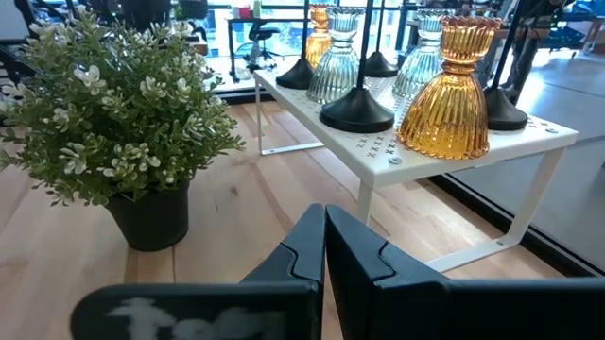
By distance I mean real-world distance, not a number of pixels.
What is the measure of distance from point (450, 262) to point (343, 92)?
0.687 feet

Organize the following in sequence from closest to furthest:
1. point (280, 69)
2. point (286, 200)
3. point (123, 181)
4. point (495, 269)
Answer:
point (123, 181)
point (495, 269)
point (286, 200)
point (280, 69)

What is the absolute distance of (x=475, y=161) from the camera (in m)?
0.228

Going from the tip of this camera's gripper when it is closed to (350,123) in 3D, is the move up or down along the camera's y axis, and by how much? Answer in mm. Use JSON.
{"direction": "up", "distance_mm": 57}

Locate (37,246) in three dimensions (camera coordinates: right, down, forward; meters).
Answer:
(-0.282, 0.082, 0.325)

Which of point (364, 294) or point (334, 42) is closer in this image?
point (364, 294)

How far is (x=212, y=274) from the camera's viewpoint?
30.0cm

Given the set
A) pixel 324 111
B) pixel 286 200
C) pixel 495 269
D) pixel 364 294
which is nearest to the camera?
pixel 364 294

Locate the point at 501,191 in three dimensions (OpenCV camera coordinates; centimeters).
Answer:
(26.8, 2.8, 41.4)

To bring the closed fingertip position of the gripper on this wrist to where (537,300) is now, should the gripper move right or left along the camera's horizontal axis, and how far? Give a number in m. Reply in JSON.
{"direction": "right", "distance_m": 0.017}

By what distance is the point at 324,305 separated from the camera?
0.895ft

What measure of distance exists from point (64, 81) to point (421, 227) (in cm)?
37.2

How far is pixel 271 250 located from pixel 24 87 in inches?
9.80

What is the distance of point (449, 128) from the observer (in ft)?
0.721

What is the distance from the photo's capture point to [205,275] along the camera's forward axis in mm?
300

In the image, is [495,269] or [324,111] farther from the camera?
[495,269]

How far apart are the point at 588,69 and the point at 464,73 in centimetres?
618.9

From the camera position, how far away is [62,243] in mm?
330

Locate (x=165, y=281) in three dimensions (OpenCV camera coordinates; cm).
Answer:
(-13.0, 10.6, 29.1)

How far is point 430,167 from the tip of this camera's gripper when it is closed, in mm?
137

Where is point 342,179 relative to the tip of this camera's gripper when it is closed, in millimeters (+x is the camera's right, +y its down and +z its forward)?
(49, -4, 351)

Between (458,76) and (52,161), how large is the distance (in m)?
0.293

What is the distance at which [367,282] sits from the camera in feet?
0.211

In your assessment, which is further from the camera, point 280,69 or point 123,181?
point 280,69

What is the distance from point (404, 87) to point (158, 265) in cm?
32.7

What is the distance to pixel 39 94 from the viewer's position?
8.80 inches

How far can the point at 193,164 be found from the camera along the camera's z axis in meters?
0.264
